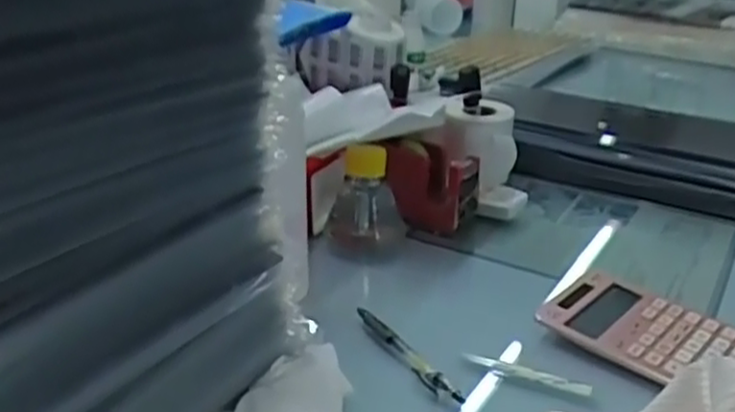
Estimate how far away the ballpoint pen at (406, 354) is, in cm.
59.9
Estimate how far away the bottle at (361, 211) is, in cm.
78.8
